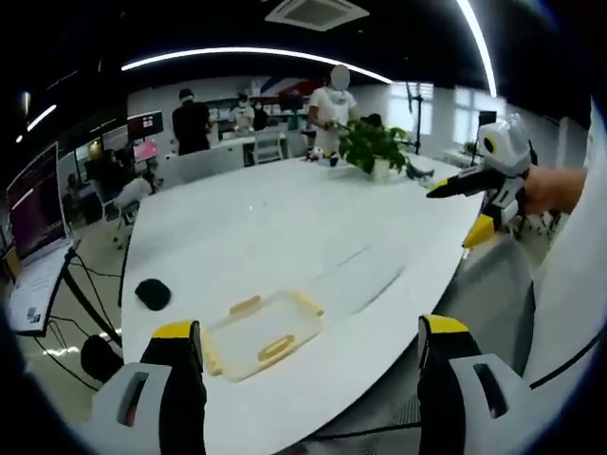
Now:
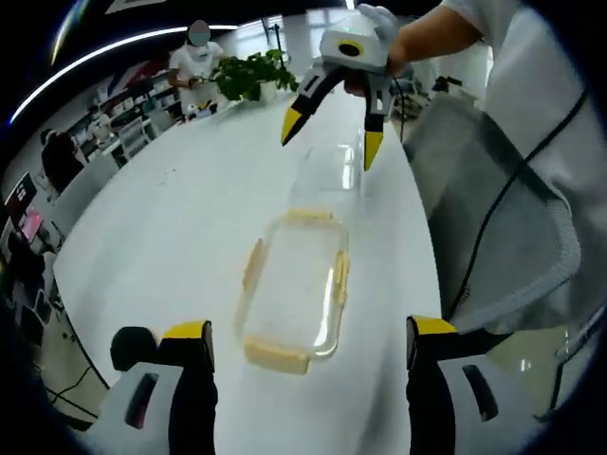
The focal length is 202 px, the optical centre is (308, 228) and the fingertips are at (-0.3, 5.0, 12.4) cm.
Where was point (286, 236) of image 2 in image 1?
[281, 306]
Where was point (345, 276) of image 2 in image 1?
[284, 353]
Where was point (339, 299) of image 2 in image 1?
[262, 361]
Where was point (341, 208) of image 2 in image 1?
[335, 311]
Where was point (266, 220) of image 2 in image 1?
[282, 285]
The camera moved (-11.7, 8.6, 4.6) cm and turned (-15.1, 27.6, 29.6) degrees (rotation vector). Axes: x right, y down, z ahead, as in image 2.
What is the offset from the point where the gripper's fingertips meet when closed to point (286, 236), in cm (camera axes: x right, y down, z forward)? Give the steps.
Match in image 1: (281, 306)
Lens distortion: small
Corrected for the turn = (281, 306) rotated by (15.1, -27.6, -29.6) degrees = (213, 287)
Parallax in x = 213 - 286 = -73 px
Pixels from centre = 213 - 308 = -95 px
Depth = (focal length · move right - pixels from centre · move ahead) / parallax = (202 · (-11.7) - (-95) · 4.6) / (-73) = (-2363.4 - (-437)) / (-73) = -1926.4 / (-73) = 26.4 cm
Right of the camera = (x - centre x) · depth / focal length = (286 - 308) · 26.4 / 202 = -2.9 cm
Down from the camera = (y - centre y) · depth / focal length = (236 - 228) · 26.4 / 202 = 1.0 cm
Offset = (right, down, depth) - fingertips = (-2.9, 1.0, 26.4) - (-0.3, 5.0, 12.4) = (-2.6, -4.0, 14.0) cm
Between the fingers? no
